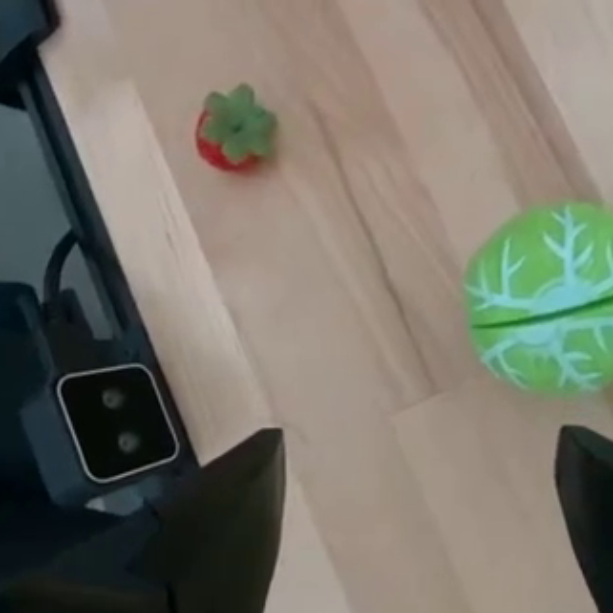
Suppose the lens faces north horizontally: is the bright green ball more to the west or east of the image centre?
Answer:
East.
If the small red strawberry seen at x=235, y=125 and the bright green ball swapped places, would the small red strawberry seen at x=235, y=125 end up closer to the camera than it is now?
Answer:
Yes.
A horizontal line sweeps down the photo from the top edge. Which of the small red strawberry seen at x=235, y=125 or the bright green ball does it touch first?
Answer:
The small red strawberry.
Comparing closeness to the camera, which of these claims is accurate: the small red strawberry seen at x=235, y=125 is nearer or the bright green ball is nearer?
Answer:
The bright green ball is nearer.
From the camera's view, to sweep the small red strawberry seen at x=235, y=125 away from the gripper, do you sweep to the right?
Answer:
No.
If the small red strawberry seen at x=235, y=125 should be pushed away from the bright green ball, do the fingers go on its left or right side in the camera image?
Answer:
Right.
